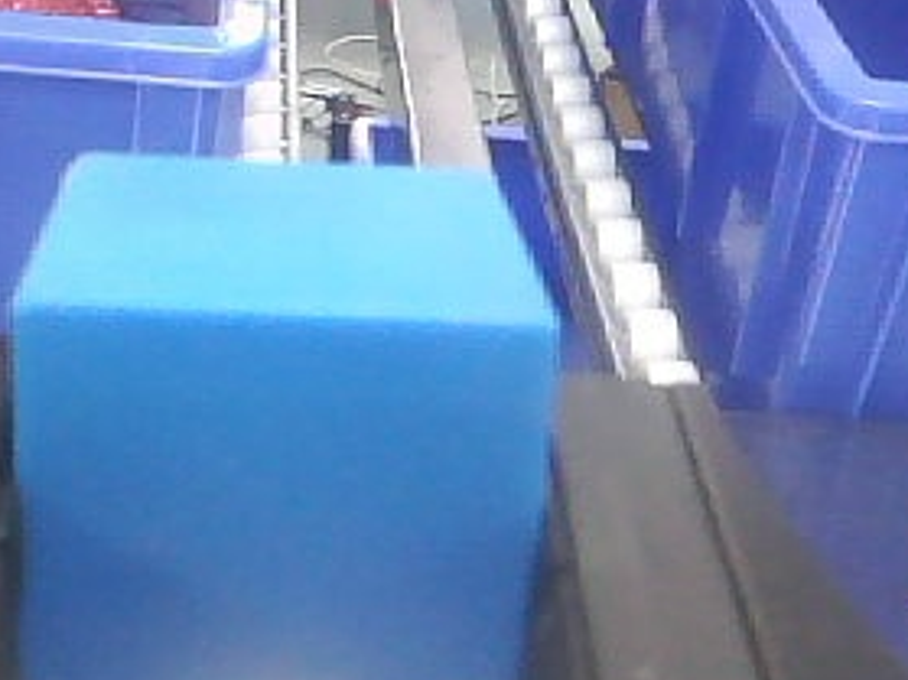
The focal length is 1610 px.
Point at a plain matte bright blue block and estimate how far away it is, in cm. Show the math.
Position in the image: (281, 496)
Endpoints: (13, 462), (546, 479)
Size in the image = sqrt((546 - 13)^2 + (479 - 462)^2) = 533 px
Real size ≈ 3.3 cm
Depth = focal length * real size / size in the image = 1610 * 3.3 / 533 = 10.0 cm
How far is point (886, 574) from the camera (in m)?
0.531
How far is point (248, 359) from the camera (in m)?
0.096
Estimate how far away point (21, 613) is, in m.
0.102
